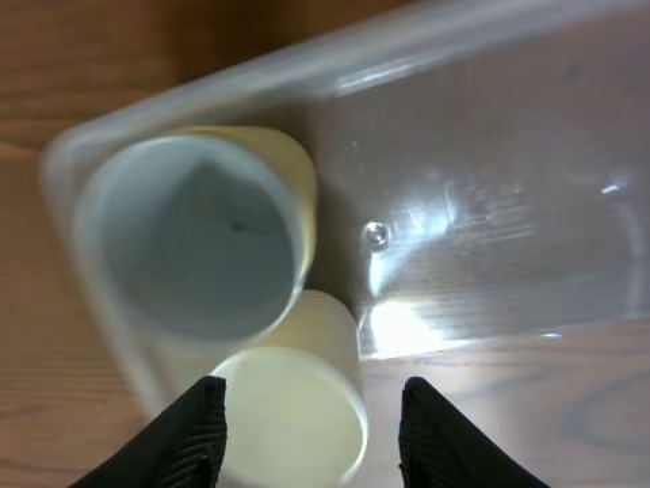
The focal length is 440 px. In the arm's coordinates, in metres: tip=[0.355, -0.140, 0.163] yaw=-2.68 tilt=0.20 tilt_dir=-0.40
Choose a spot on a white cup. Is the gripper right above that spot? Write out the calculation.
White cup: pixel (297, 419)
Spot straight below the gripper: (342, 221)
Offset right in the image ≈ -0.012 m
Offset up in the image ≈ -0.064 m
Image right, in the arm's axes = (cos(yaw), sin(yaw)) = (cos(-2.68), sin(-2.68)) = (-0.895, -0.445)
Image up, in the arm's axes = (-sin(yaw), cos(yaw)) = (0.445, -0.895)
Move = offset right × image right + offset up × image up = -0.012 × (-0.895, -0.445) + (-0.064) × (0.445, -0.895) = (-0.018, 0.063) m
New position = tip + move = (0.355, -0.140) + (-0.018, 0.063) = (0.337, -0.077) m
Distance to move = √((-0.018)² + 0.063²) = 0.066 m
Lined up (within 0.02 m)? 0.066 ≥ 0.02, so no
